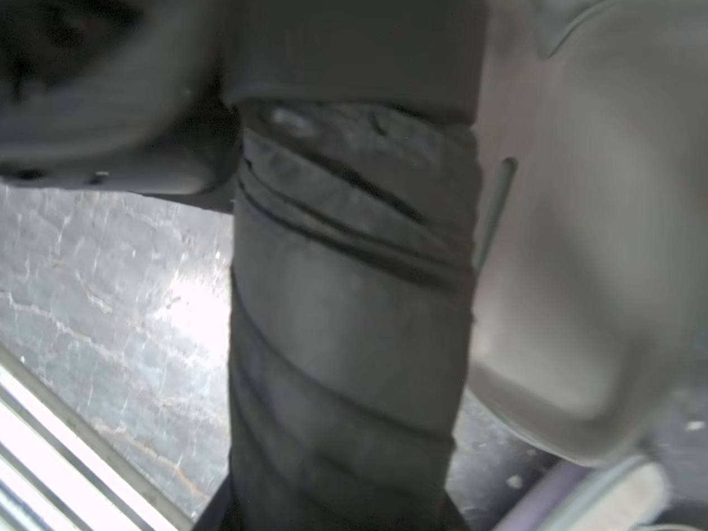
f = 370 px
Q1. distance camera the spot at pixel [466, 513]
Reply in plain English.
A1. The estimated depth of the spot at pixel [466, 513] from the camera is 0.218 m.

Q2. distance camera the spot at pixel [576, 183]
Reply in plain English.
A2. The estimated depth of the spot at pixel [576, 183] from the camera is 0.191 m.

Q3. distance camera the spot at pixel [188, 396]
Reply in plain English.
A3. The estimated depth of the spot at pixel [188, 396] from the camera is 0.223 m.

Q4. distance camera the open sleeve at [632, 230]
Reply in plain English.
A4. The estimated depth of the open sleeve at [632, 230] from the camera is 0.194 m.

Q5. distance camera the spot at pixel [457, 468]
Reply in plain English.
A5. The estimated depth of the spot at pixel [457, 468] from the camera is 0.216 m.

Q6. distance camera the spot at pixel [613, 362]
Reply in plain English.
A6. The estimated depth of the spot at pixel [613, 362] from the camera is 0.198 m.

